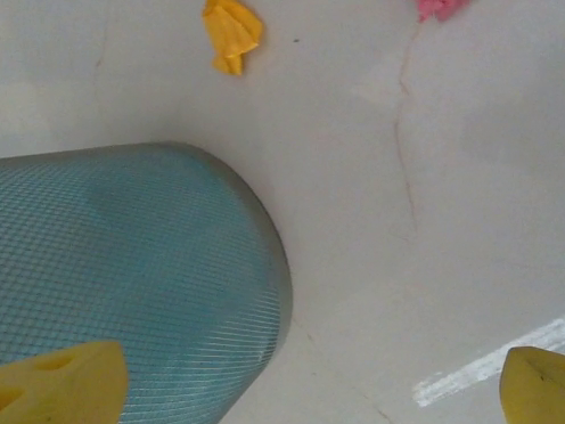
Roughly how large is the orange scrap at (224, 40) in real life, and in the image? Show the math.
Physical size ≈ 4.5 cm
Edge pixels: (214, 68), (240, 1)
Apparent size = sqrt((240 - 214)^2 + (68 - 1)^2) = 72 px
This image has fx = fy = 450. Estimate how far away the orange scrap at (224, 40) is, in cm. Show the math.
Distance from the camera = focal length * physical size / apparent size = 450 * 4.5 / 72 = 28.1 cm
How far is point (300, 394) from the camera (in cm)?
35.2
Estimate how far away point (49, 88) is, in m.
0.403
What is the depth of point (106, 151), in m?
0.294
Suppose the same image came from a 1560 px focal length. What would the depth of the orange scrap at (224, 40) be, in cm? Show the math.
Distance from the camera = focal length * physical size / apparent size = 1560 * 4.5 / 72 = 97.5 cm
